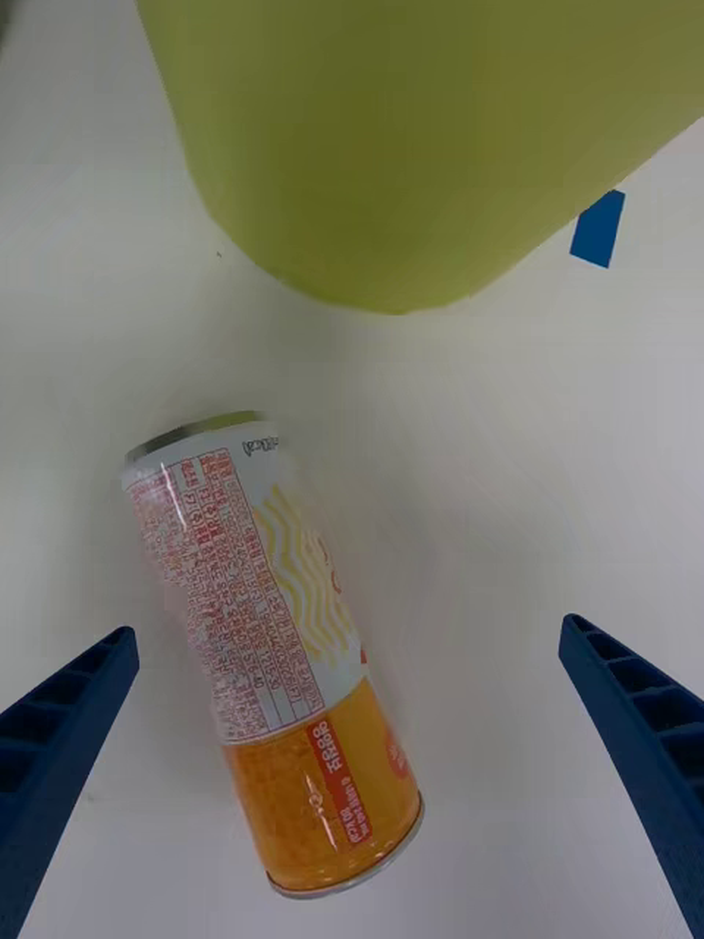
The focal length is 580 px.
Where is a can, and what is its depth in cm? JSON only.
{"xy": [270, 668], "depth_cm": 15.4}
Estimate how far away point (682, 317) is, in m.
0.25
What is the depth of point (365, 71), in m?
0.11
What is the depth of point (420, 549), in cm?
22.0
